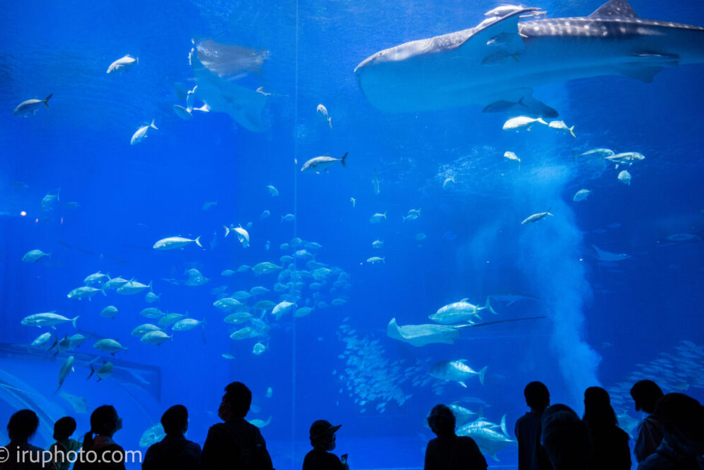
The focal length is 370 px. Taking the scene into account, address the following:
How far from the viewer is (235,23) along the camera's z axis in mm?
8035

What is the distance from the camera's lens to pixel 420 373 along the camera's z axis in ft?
51.7

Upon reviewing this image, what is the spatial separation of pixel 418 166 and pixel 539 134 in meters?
5.26

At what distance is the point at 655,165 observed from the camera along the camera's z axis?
616 inches

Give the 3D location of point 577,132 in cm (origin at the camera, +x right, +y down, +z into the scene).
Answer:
(770, -351, 1236)

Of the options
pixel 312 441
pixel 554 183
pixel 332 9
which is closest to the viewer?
pixel 312 441

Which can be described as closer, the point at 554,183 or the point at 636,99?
the point at 636,99

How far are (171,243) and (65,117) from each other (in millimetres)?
6969

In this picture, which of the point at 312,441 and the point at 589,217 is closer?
the point at 312,441

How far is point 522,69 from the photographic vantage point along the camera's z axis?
5052 millimetres

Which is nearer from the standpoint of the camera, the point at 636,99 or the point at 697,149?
the point at 636,99

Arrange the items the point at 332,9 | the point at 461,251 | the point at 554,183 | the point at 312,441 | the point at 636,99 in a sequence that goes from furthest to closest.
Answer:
1. the point at 461,251
2. the point at 554,183
3. the point at 636,99
4. the point at 332,9
5. the point at 312,441

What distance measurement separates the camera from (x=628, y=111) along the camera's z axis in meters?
11.3

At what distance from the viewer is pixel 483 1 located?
7.59m

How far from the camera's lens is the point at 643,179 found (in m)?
17.2

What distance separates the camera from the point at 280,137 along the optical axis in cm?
1406

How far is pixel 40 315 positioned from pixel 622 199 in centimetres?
2402

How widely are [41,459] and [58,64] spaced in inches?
420

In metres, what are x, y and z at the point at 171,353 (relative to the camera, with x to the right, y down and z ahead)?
(-7.59, 5.00, 15.58)

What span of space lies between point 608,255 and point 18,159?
89.4 ft

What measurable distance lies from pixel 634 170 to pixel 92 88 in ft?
68.5

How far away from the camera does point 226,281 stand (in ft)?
60.5

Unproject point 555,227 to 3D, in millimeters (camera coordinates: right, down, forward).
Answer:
(11860, -431, 21157)
